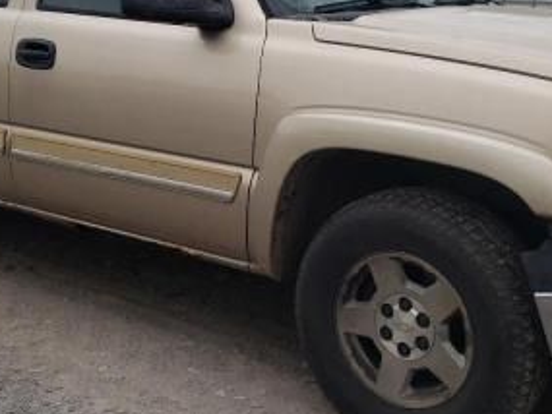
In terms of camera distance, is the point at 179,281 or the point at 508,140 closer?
the point at 508,140

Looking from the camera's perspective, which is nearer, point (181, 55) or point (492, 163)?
point (492, 163)

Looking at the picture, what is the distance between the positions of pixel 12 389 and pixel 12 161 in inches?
39.0

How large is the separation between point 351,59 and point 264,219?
0.64 meters

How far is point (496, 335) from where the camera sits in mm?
2893

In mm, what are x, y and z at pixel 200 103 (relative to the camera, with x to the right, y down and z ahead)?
(-267, -367, 3478)

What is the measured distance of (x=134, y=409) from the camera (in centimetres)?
352

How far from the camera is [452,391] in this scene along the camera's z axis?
3081 mm

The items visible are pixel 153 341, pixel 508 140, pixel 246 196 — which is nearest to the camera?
pixel 508 140

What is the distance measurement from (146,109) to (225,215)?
0.50m

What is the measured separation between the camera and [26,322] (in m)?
4.31

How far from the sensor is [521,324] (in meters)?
2.88

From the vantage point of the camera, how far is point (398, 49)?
308 centimetres

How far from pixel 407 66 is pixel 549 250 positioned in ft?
2.29

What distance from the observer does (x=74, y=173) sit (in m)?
3.91

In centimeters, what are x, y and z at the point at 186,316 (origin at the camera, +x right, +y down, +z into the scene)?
(-39, 48, 441)

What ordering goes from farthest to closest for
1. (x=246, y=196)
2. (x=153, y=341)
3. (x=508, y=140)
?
(x=153, y=341), (x=246, y=196), (x=508, y=140)

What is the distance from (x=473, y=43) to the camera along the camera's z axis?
118 inches

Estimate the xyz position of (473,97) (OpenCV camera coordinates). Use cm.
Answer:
(58, -32, 288)

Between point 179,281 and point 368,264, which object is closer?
point 368,264

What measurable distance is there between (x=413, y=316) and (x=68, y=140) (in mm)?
1584

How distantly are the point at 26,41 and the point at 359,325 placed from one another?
1.82 meters

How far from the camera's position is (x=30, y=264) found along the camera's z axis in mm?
5079
